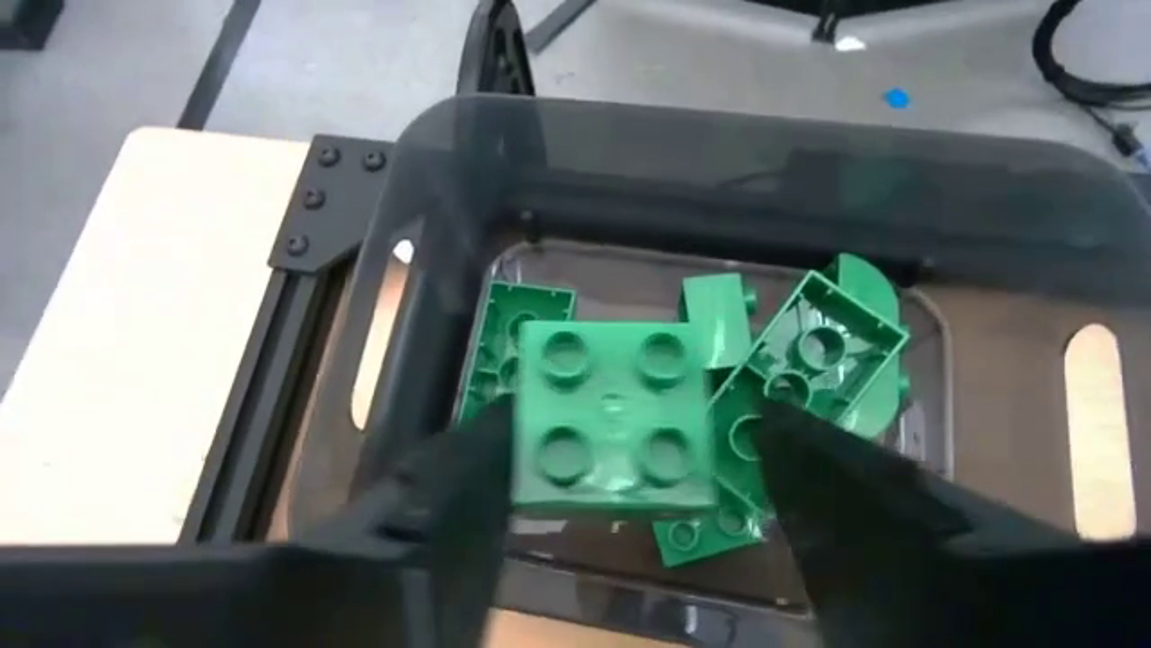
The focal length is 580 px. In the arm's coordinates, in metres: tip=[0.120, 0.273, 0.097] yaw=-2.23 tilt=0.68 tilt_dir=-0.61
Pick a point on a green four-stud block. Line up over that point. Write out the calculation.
Green four-stud block: at (603, 423)
Going straight down, the gripper lands at: (632, 437)
Offset right in the image ≈ -0.006 m
Offset up in the image ≈ 0.003 m
Image right, in the arm's axes = (cos(yaw), sin(yaw)) = (cos(-2.23), sin(-2.23)) = (-0.612, -0.790)
Image up, in the arm's axes = (-sin(yaw), cos(yaw)) = (0.790, -0.612)
Move = offset right * image right + offset up * image up = -0.006 * (-0.612, -0.790) + 0.003 * (0.790, -0.612) = (0.006, 0.003) m
New position = tip + move = (0.120, 0.273) + (0.006, 0.003) = (0.126, 0.276) m
Distance to move = sqrt(0.006^2 + 0.003^2) = 0.007 m
Already lined up (within 0.02 m)? 0.007 < 0.02, so yes
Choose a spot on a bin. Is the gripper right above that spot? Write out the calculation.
Bin: at (720, 216)
Going straight down, the gripper lands at: (632, 437)
Offset right in the image ≈ 0.035 m
Offset up in the image ≈ 0.085 m
Image right, in the arm's axes = (cos(yaw), sin(yaw)) = (cos(-2.23), sin(-2.23)) = (-0.612, -0.790)
Image up, in the arm's axes = (-sin(yaw), cos(yaw)) = (0.790, -0.612)
Move = offset right * image right + offset up * image up = 0.035 * (-0.612, -0.790) + 0.085 * (0.790, -0.612) = (0.046, -0.080) m
New position = tip + move = (0.120, 0.273) + (0.046, -0.080) = (0.166, 0.193) m
Distance to move = sqrt(0.046^2 + (-0.080)^2) = 0.092 m
Lined up (within 0.02 m)? 0.092 >= 0.02, so no
